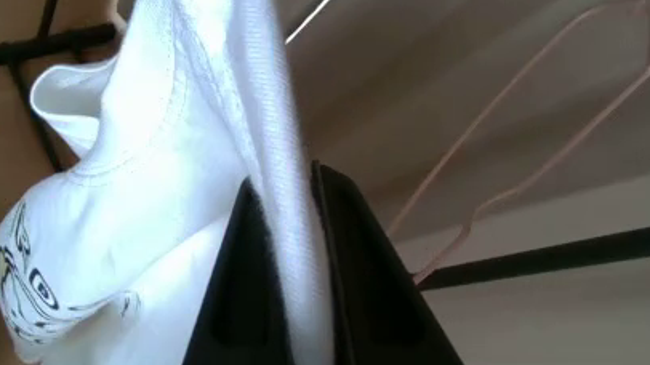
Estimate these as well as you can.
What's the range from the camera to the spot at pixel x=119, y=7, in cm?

131.3 centimeters or so.

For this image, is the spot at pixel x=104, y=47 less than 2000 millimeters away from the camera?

yes

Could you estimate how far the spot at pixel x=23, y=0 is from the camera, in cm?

That's 119.6 centimeters.

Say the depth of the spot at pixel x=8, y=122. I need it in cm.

110.5 centimeters, roughly.

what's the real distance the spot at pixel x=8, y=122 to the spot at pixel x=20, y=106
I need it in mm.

Just about 50 millimeters.

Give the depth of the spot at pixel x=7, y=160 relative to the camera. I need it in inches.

Its depth is about 42.5 inches.

